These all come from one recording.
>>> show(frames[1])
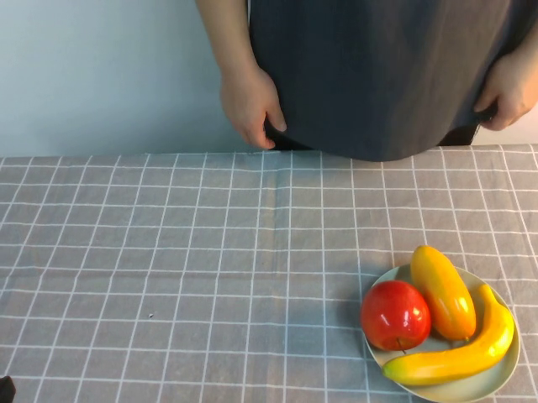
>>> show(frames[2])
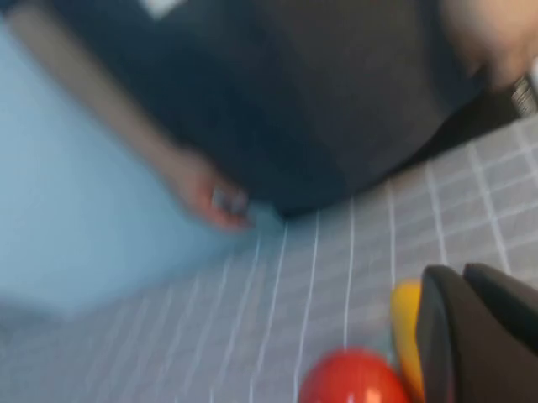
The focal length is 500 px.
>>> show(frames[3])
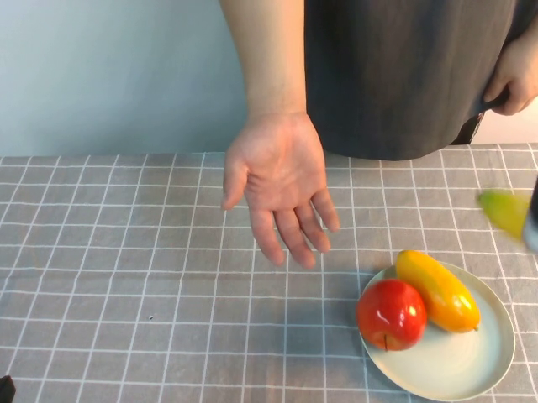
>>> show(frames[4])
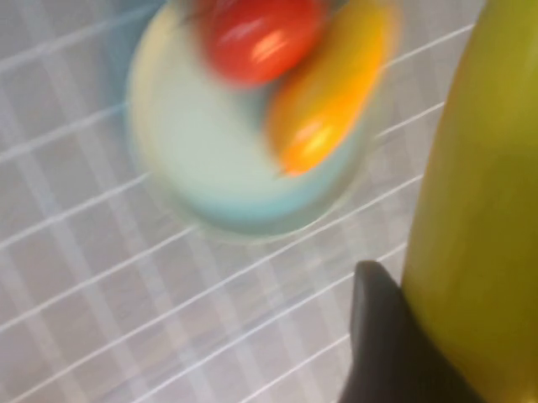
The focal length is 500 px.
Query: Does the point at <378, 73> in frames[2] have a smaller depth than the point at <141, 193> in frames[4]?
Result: no
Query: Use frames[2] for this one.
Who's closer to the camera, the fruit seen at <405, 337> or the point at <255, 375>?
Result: the fruit seen at <405, 337>
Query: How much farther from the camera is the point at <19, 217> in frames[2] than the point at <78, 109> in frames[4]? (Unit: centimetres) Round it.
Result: 48 cm
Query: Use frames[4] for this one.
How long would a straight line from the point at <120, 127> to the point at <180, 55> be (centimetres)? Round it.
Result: about 6 cm
